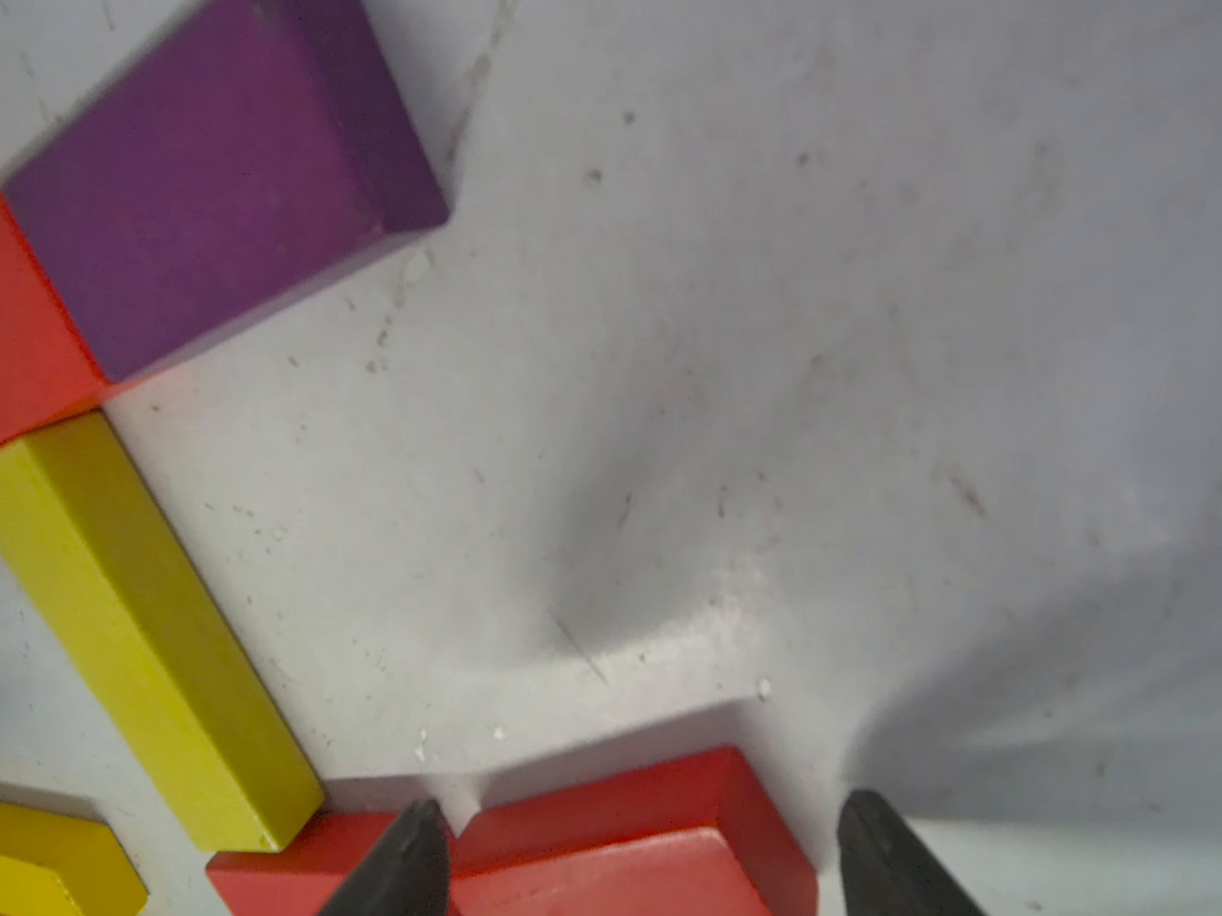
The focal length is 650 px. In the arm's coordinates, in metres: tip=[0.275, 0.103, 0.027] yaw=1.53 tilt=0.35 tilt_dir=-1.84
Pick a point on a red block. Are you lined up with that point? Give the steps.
Red block: at (645, 874)
Where the gripper would land: (659, 787)
Offset right in the image ≈ -0.001 m
Offset up in the image ≈ -0.011 m
Image right, in the arm's axes = (cos(yaw), sin(yaw)) = (cos(1.53), sin(1.53)) = (0.041, 0.999)
Image up, in the arm's axes = (-sin(yaw), cos(yaw)) = (-0.999, 0.041)
Move = offset right × image right + offset up × image up = -0.001 × (0.041, 0.999) + (-0.011) × (-0.999, 0.041) = (0.011, -0.001) m
Goal = tip + move = (0.275, 0.103) + (0.011, -0.001) = (0.286, 0.102) m
Length of the move = √(0.011² + (-0.001)²) = 0.011 m
Lined up (within 0.02 m)? 0.011 < 0.02, so yes
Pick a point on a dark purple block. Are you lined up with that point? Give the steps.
Dark purple block: at (239, 173)
Where the gripper would land: (659, 787)
Offset right in the image ≈ -0.050 m
Offset up in the image ≈ 0.083 m
Image right, in the arm's axes = (cos(yaw), sin(yaw)) = (cos(1.53), sin(1.53)) = (0.041, 0.999)
Image up, in the arm's axes = (-sin(yaw), cos(yaw)) = (-0.999, 0.041)
Move = offset right × image right + offset up × image up = -0.050 × (0.041, 0.999) + 0.083 × (-0.999, 0.041) = (-0.085, -0.047) m
Goal = tip + move = (0.275, 0.103) + (-0.085, -0.047) = (0.190, 0.056) m
Length of the move = √((-0.085)² + (-0.047)²) = 0.097 m
Lined up (within 0.02 m)? 0.097 ≥ 0.02, so no
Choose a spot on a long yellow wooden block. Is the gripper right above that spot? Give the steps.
Long yellow wooden block: at (65, 508)
Where the gripper would land: (659, 787)
Offset right in the image ≈ -0.108 m
Offset up in the image ≈ 0.032 m
Image right, in the arm's axes = (cos(yaw), sin(yaw)) = (cos(1.53), sin(1.53)) = (0.041, 0.999)
Image up, in the arm's axes = (-sin(yaw), cos(yaw)) = (-0.999, 0.041)
Move = offset right × image right + offset up × image up = -0.108 × (0.041, 0.999) + 0.032 × (-0.999, 0.041) = (-0.036, -0.107) m
Goal = tip + move = (0.275, 0.103) + (-0.036, -0.107) = (0.239, -0.004) m
Length of the move = √((-0.036)² + (-0.107)²) = 0.113 m
Lined up (within 0.02 m)? 0.113 ≥ 0.02, so no
